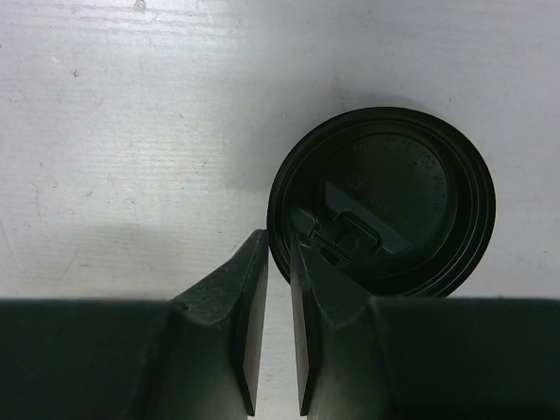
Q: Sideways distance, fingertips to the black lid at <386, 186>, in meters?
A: Probably 0.046 meters right.
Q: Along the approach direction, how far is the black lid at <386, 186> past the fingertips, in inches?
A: I'd say 0.9 inches.
